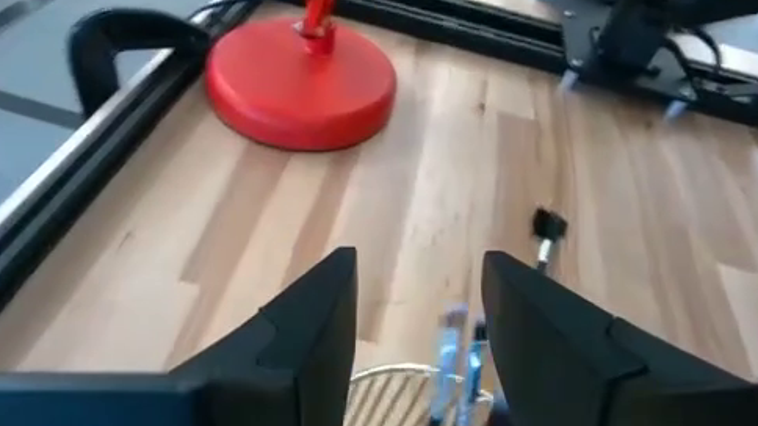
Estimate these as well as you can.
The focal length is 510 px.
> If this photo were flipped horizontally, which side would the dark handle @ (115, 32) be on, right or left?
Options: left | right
right
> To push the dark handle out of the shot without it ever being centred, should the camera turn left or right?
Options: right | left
right
